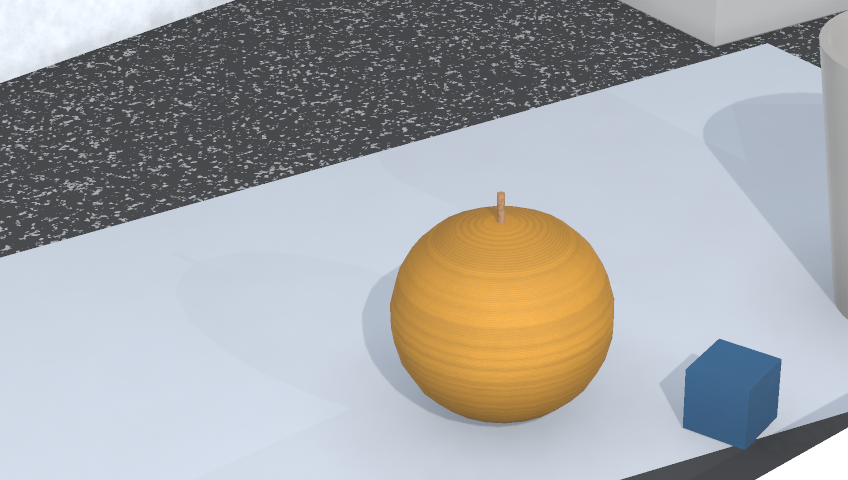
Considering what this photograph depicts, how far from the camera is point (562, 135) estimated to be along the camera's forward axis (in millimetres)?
764

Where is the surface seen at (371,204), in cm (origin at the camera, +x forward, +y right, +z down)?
(71.1, -2.1, -1.4)

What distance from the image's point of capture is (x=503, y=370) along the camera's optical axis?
0.54 meters

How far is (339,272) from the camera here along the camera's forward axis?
662mm

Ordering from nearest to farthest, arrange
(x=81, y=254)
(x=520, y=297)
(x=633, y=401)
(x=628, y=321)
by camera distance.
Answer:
(x=520, y=297) → (x=633, y=401) → (x=628, y=321) → (x=81, y=254)

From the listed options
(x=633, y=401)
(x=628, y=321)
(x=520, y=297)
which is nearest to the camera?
(x=520, y=297)

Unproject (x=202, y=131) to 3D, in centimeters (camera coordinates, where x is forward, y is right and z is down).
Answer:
(295.0, -37.4, -18.3)

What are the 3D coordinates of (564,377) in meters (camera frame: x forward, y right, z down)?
(0.542, 0.044, 0.043)

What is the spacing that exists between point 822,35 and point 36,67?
2.76m

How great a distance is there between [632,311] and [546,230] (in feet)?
0.31

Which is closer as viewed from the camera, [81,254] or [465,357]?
[465,357]

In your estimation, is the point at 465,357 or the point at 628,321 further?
the point at 628,321

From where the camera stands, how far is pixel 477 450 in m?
0.56

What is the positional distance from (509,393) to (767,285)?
148 millimetres

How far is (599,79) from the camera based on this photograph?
10.153 ft

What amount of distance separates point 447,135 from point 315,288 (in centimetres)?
14.1

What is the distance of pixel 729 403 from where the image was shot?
21.60 inches

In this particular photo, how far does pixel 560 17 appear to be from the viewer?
3.37m

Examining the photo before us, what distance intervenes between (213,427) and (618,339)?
14.6 cm

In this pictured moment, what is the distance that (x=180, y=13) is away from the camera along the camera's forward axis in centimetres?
341.1

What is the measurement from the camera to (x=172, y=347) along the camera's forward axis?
0.62m

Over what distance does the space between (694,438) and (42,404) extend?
0.22 m
